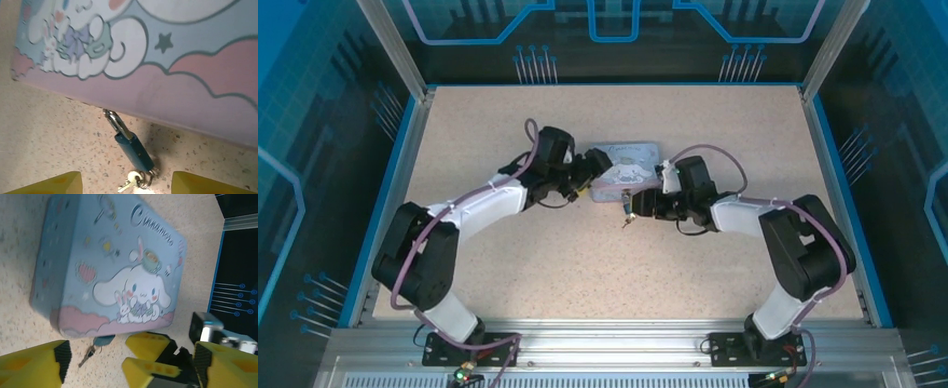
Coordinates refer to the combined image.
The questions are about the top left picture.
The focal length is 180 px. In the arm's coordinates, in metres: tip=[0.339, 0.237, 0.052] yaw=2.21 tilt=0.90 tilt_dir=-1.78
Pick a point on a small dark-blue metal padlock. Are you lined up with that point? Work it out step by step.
Small dark-blue metal padlock: at (133, 150)
Going straight down, the gripper lands at: (167, 170)
Offset right in the image: about -0.007 m
Offset up in the image: about 0.015 m
Image right, in the arm's axes = (cos(yaw), sin(yaw)) = (cos(2.21), sin(2.21)) = (-0.597, 0.803)
Image up, in the arm's axes = (-sin(yaw), cos(yaw)) = (-0.803, -0.597)
Move = offset right * image right + offset up * image up = -0.007 * (-0.597, 0.803) + 0.015 * (-0.803, -0.597) = (-0.008, -0.015) m
New position = tip + move = (0.339, 0.237) + (-0.008, -0.015) = (0.331, 0.222) m
Distance to move = sqrt((-0.008)^2 + (-0.015)^2) = 0.017 m
Lined up (within 0.02 m)? 0.017 < 0.02, so yes
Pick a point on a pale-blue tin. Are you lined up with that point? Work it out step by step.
Pale-blue tin: at (183, 51)
Going straight down, the gripper lands at: (167, 170)
Offset right in the image: about 0.046 m
Offset up in the image: about 0.042 m
Image right, in the arm's axes = (cos(yaw), sin(yaw)) = (cos(2.21), sin(2.21)) = (-0.597, 0.803)
Image up, in the arm's axes = (-sin(yaw), cos(yaw)) = (-0.803, -0.597)
Move = offset right * image right + offset up * image up = 0.046 * (-0.597, 0.803) + 0.042 * (-0.803, -0.597) = (-0.061, 0.012) m
New position = tip + move = (0.339, 0.237) + (-0.061, 0.012) = (0.278, 0.249) m
Distance to move = sqrt((-0.061)^2 + 0.012^2) = 0.062 m
Lined up (within 0.02 m)? 0.062 >= 0.02, so no
